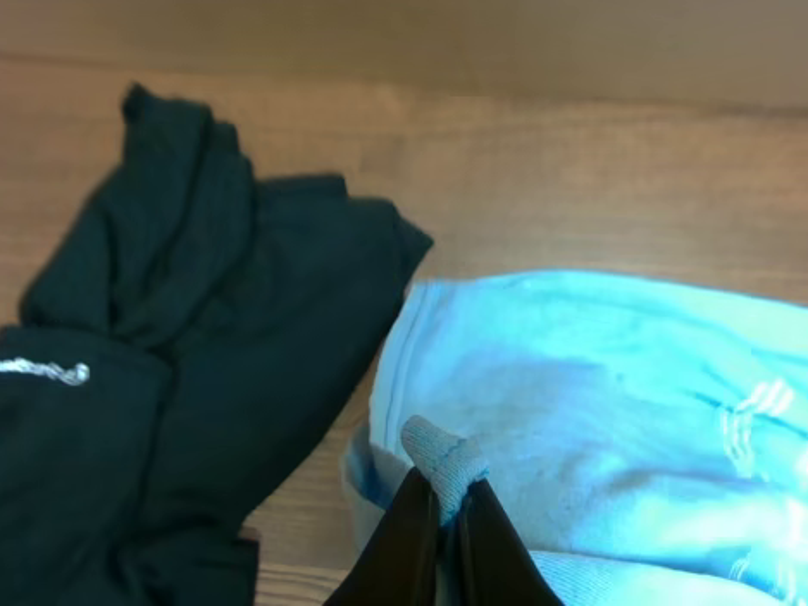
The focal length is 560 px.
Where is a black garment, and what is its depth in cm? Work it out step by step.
Pixel: (216, 290)
Endpoints: (16, 327), (293, 466)
Apparent size = sqrt((293 - 16)^2 + (466 - 327)^2) = 310 px
Actual size: about 22.7 cm
Depth = focal length * actual size / apparent size = 560 * 22.7 / 310 = 41.0 cm
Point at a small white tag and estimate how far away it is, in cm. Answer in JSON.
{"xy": [18, 365], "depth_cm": 39.6}
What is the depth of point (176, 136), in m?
0.437
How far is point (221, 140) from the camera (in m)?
0.444
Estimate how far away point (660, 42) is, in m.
0.379
